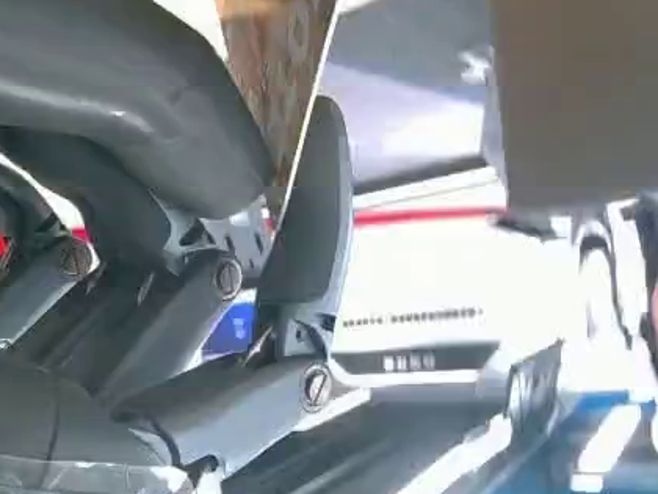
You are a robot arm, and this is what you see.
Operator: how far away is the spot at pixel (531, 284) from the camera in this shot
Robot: About 737.8 cm
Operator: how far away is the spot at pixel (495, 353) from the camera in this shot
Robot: About 755.4 cm
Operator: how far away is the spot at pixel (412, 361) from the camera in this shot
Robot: About 794.4 cm
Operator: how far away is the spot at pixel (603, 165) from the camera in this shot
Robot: About 30.8 cm
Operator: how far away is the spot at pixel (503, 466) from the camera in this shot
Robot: About 453.5 cm
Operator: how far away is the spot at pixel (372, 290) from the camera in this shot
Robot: About 814.6 cm
